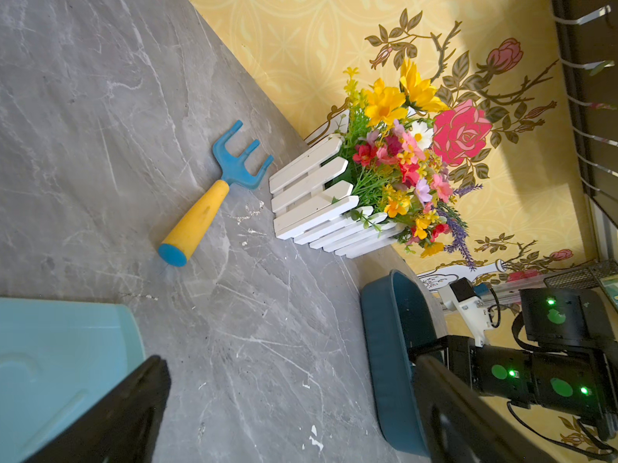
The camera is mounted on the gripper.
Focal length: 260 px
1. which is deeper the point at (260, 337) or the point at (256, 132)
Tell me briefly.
The point at (256, 132), by depth.
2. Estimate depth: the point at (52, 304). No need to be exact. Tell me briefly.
Around 144 mm.
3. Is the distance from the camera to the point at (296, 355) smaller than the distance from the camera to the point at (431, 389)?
no
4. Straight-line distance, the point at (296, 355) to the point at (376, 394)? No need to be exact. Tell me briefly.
Close to 162 mm.
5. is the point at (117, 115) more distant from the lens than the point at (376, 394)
no
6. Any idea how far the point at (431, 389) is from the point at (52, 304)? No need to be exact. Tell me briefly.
I'd say 202 mm.
